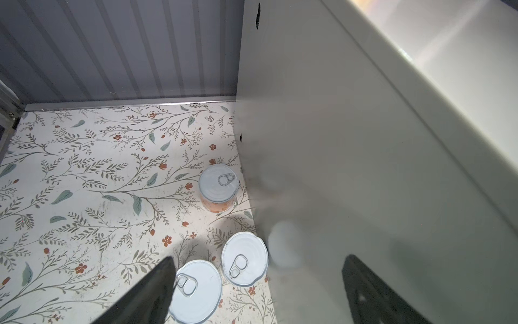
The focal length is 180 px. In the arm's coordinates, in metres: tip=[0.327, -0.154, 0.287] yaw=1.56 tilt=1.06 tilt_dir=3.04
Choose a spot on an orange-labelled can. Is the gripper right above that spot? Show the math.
Orange-labelled can: at (218, 184)
Where the gripper would land: (234, 284)
Offset right in the picture: about -0.039 m
Offset up in the picture: about 0.151 m
Picture right, in the arm's axes = (cos(yaw), sin(yaw)) = (cos(1.56), sin(1.56)) = (0.011, 1.000)
Picture up, in the arm's axes = (-sin(yaw), cos(yaw)) = (-1.000, 0.011)
Move = offset right * picture right + offset up * picture up = -0.039 * (0.011, 1.000) + 0.151 * (-1.000, 0.011) = (-0.151, -0.037) m
Goal = tip + move = (0.327, -0.154) + (-0.151, -0.037) = (0.176, -0.191) m
Distance to move = sqrt((-0.151)^2 + (-0.037)^2) = 0.155 m
Lined up (within 0.02 m)? 0.155 >= 0.02, so no
